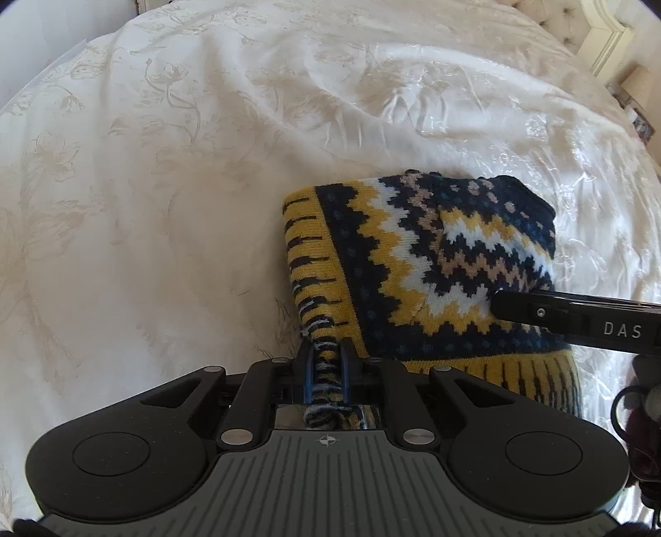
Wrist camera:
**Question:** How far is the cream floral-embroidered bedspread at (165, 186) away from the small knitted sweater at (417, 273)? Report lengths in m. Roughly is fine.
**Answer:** 0.18 m.

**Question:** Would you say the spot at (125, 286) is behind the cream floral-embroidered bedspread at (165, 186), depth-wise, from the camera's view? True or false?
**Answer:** False.

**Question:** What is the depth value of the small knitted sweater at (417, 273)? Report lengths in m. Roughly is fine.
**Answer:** 0.17 m.

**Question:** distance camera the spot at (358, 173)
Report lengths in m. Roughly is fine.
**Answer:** 0.22 m.

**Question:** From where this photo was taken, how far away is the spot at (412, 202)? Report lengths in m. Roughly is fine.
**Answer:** 0.19 m.

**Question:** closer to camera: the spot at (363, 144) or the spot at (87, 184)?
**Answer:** The spot at (87, 184).

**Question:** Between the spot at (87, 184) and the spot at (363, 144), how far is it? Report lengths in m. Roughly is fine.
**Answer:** 0.22 m.

